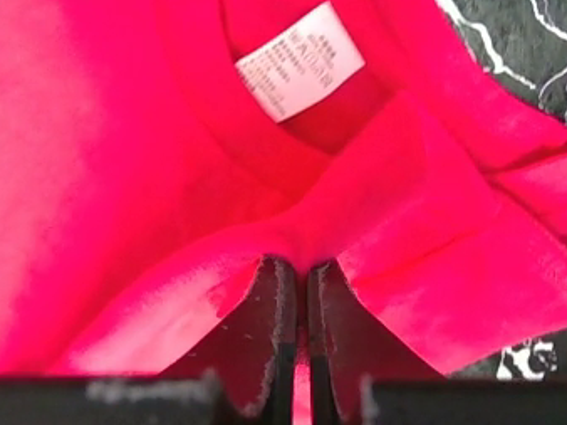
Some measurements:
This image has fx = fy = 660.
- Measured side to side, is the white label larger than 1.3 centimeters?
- Yes.
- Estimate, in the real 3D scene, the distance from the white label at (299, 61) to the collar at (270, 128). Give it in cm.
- In the real scene, the white label and the collar are separated by 2.4 centimeters, point to point.
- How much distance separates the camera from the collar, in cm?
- The collar is at a depth of 21.3 centimeters.
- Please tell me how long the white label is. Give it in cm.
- The object referred to as the white label is roughly 3.5 centimeters long.
